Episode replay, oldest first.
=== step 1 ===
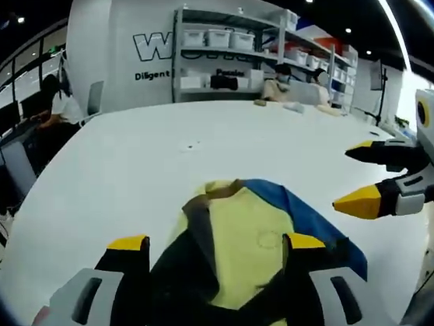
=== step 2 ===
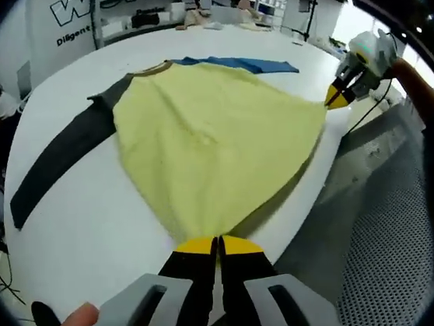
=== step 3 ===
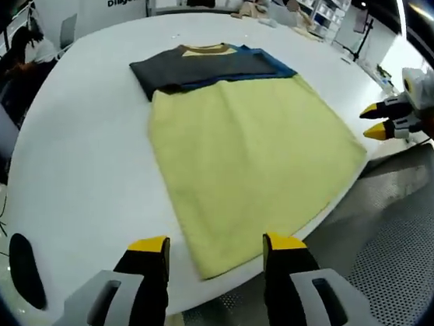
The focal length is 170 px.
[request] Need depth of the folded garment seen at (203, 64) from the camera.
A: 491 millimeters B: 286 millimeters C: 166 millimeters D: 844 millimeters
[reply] B
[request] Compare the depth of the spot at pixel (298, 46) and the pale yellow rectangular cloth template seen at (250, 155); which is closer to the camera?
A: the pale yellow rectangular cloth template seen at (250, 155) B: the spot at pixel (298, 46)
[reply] A
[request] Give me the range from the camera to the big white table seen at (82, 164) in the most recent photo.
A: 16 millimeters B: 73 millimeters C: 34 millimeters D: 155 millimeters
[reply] D
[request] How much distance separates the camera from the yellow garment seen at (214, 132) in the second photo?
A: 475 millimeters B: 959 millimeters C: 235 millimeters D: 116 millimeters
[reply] C
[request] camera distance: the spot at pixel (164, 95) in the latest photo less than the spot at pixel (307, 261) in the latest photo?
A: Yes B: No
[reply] B
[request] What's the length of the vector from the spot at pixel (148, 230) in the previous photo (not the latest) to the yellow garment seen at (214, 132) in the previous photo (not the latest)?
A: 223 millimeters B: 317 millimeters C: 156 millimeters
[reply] C
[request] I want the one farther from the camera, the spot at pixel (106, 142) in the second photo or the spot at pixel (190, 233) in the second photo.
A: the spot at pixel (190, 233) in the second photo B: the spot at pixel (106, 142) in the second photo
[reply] B
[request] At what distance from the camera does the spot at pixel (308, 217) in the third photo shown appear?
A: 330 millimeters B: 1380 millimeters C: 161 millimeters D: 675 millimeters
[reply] C
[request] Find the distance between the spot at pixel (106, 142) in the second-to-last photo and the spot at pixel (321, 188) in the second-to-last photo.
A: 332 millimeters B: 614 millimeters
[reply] A
